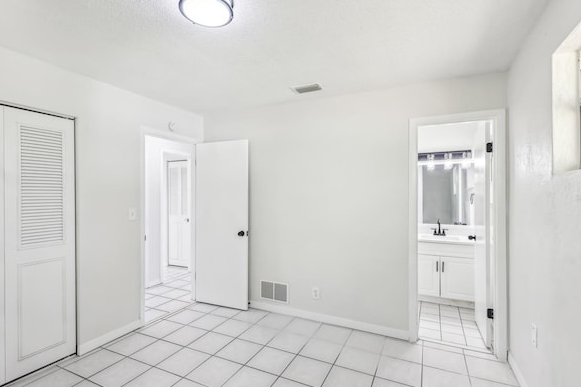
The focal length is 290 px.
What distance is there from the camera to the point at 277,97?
3.19 m

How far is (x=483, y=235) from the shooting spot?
2.70 meters

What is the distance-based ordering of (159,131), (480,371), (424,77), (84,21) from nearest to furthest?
(84,21) < (480,371) < (424,77) < (159,131)

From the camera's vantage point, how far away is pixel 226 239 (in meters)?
3.57

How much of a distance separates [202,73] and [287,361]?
257 centimetres

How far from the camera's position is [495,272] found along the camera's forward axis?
8.02 ft

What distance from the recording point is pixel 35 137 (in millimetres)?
2301

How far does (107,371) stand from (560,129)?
339 centimetres

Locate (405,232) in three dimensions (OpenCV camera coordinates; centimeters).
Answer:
(110, 37, 277)

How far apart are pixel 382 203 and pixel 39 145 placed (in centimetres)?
299

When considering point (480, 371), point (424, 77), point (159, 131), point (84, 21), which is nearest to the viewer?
point (84, 21)

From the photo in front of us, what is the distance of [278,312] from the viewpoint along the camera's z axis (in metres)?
3.38

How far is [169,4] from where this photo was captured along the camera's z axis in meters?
1.65

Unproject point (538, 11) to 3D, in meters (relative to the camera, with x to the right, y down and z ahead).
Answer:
(1.44, -1.05, 1.69)

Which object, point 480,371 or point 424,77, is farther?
point 424,77

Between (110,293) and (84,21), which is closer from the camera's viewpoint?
(84,21)

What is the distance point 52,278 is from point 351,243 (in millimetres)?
2654

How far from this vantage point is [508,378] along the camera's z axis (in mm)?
2131

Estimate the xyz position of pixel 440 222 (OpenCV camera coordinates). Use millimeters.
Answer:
(2191, 424, 4226)

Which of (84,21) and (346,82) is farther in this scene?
(346,82)

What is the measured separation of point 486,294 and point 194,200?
3351mm

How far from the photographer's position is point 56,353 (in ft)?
7.80

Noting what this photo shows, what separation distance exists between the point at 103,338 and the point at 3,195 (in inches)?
58.0
